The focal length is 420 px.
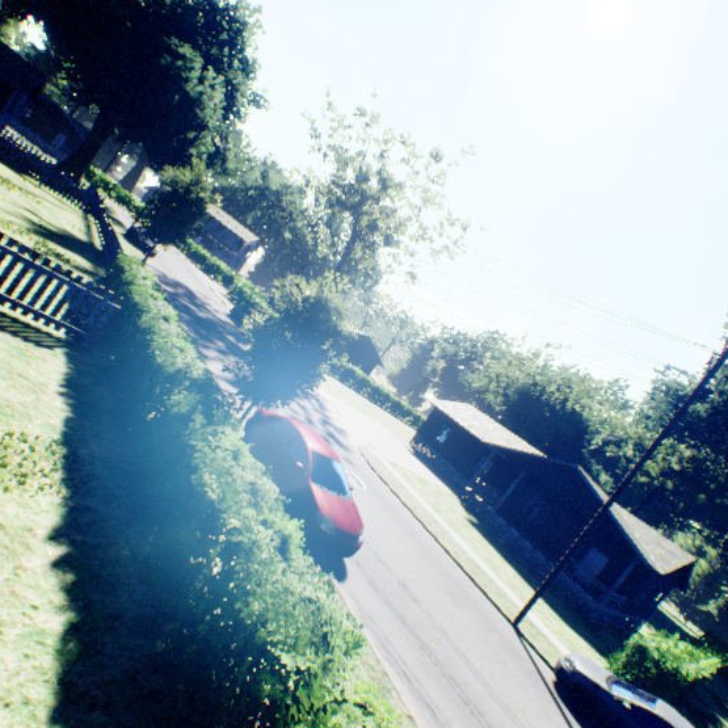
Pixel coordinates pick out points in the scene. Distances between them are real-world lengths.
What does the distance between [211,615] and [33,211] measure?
24.2 m

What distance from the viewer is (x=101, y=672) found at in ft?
14.1

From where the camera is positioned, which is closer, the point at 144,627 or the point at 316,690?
the point at 316,690

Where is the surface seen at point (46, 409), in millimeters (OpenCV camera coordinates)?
(-5770, 838, 7456)

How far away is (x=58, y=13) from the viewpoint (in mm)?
33562

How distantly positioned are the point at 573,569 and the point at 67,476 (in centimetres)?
3144

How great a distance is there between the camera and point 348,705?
383 centimetres

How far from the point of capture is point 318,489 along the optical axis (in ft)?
32.3

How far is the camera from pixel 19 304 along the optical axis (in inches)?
380

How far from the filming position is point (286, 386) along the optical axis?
10.8 m

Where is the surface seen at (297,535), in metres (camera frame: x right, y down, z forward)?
(-0.87, 2.21, 5.40)

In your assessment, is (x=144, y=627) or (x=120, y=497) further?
(x=120, y=497)

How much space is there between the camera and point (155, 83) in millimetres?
39921

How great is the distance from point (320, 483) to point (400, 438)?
30149 mm

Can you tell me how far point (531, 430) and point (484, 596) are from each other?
162ft

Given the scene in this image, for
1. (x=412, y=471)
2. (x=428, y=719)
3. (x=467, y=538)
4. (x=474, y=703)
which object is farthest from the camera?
(x=412, y=471)

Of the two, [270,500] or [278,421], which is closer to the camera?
[270,500]

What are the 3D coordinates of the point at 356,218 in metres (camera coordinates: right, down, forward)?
(-0.77, -13.53, 38.92)

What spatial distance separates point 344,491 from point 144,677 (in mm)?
6521

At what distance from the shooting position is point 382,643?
8260mm

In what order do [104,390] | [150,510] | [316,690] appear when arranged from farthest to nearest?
[104,390]
[150,510]
[316,690]

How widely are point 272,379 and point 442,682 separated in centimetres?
757

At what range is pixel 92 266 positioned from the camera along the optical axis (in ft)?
61.5
